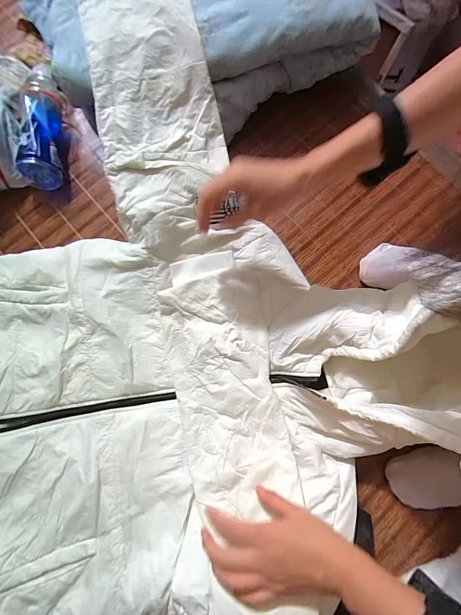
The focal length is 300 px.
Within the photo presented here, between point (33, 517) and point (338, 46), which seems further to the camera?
point (338, 46)

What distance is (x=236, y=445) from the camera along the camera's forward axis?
1.439ft

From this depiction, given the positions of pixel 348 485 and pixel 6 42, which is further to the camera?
pixel 6 42

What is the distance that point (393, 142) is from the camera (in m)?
0.33

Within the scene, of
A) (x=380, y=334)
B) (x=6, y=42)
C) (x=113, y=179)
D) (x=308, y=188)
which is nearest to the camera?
(x=308, y=188)

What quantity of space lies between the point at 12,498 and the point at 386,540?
0.55 metres

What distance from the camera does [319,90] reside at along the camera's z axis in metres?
0.53

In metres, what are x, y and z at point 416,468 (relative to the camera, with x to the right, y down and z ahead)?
(0.283, 0.245, 0.453)

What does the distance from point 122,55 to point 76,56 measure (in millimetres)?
75

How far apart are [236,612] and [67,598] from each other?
23.5 cm

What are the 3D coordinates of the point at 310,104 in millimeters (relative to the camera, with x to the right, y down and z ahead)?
(148, -373, 546)

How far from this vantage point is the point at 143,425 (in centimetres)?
45.3

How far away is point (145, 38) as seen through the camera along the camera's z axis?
0.44 m

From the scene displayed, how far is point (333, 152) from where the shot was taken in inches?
13.07

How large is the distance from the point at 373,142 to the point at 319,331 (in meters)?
0.25

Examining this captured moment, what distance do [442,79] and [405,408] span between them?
36.0 cm

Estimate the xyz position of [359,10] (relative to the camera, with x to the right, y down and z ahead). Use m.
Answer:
(0.193, -0.443, 0.444)

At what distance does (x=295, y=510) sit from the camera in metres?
0.36

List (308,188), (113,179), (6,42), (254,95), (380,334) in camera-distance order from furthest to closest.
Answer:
(6,42)
(254,95)
(113,179)
(380,334)
(308,188)

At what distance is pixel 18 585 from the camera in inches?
15.76

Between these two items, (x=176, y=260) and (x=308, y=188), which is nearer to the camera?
(x=308, y=188)

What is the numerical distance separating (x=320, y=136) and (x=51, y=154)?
1.565ft

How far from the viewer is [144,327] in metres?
0.48
